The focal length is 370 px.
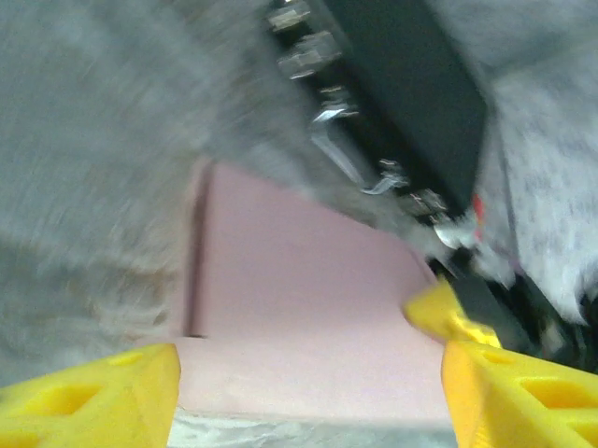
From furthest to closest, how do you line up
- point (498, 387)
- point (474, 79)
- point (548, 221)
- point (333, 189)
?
point (548, 221)
point (474, 79)
point (333, 189)
point (498, 387)

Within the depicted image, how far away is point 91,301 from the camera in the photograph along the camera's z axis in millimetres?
206

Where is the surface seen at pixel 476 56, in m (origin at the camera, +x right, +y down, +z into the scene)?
(0.339, -0.331, 0.713)

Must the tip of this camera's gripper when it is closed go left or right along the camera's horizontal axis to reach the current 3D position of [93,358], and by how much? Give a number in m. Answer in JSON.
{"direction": "left", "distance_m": 0.118}

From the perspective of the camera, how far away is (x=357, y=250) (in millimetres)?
290

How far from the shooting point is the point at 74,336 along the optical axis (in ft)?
0.648

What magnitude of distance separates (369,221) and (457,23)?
46.3 cm

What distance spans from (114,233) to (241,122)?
0.133m

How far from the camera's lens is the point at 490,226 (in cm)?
58.9

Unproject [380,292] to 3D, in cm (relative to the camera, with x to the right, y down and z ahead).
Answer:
(5.7, 5.1, 27.3)

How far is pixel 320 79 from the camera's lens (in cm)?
32.7

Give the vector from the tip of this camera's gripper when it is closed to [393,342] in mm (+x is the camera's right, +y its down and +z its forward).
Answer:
(60, 45, 158)

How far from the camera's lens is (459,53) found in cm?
45.3

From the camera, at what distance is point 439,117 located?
0.387m

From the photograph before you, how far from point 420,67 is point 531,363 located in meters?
0.365

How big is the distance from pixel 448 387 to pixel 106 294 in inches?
7.62

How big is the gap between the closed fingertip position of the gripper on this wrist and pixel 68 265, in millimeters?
171

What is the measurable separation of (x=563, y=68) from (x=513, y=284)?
0.632 m

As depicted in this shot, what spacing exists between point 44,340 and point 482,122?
1.623 ft

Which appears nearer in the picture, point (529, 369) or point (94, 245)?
point (529, 369)

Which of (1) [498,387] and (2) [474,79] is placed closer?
(1) [498,387]

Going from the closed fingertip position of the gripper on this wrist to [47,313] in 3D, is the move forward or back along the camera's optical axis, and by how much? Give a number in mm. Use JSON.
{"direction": "forward", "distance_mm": 99}

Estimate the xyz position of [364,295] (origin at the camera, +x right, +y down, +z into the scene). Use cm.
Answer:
(4.4, 5.1, 26.2)

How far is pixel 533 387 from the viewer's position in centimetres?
6.9

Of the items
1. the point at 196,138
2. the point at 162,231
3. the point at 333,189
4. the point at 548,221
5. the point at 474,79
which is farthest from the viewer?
the point at 548,221

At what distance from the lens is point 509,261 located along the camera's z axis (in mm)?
618

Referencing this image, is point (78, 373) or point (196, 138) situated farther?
point (196, 138)
